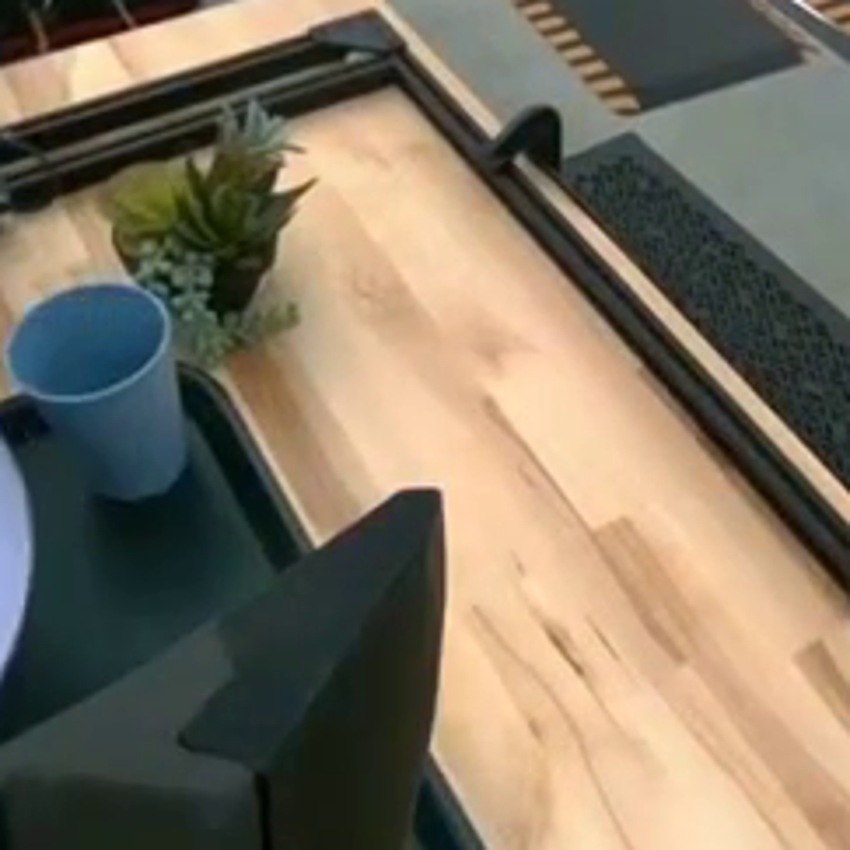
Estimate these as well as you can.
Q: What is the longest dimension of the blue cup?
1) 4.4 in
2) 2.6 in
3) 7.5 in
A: 1
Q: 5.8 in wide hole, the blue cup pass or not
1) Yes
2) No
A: 1
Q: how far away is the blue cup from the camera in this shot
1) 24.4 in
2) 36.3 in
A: 1
